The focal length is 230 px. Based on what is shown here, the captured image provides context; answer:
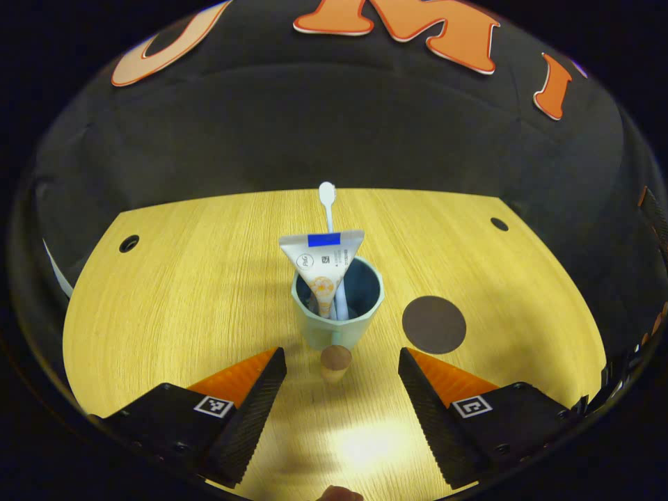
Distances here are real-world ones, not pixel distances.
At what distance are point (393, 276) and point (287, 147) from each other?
340mm

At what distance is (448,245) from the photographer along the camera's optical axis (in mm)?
401

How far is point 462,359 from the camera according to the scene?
23.1cm

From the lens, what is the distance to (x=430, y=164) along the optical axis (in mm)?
468

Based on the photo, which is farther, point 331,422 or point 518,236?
point 518,236

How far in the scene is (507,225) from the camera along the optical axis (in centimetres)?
46.9

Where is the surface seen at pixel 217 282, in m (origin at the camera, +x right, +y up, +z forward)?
(-0.183, -0.055, 0.312)

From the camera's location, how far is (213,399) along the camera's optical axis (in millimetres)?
66

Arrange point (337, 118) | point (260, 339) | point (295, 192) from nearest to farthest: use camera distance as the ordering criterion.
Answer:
1. point (260, 339)
2. point (337, 118)
3. point (295, 192)

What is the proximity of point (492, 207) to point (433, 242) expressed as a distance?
33.0 centimetres

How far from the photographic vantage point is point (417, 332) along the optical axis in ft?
0.86

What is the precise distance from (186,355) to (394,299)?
0.31 metres

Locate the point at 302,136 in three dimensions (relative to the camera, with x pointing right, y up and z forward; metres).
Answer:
(-0.063, 0.250, 0.374)

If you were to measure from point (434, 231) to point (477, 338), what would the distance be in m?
0.26

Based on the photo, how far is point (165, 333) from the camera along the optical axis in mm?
231

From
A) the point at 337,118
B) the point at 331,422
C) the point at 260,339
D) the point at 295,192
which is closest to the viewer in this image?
the point at 331,422

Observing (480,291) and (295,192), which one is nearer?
(480,291)

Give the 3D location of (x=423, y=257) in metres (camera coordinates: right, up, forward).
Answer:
(0.160, -0.013, 0.375)

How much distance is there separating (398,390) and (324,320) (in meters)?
0.16

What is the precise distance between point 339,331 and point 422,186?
0.50 m

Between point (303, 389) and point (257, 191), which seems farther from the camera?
point (257, 191)

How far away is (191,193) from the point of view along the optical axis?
42.8 cm

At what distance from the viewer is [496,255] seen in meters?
0.39
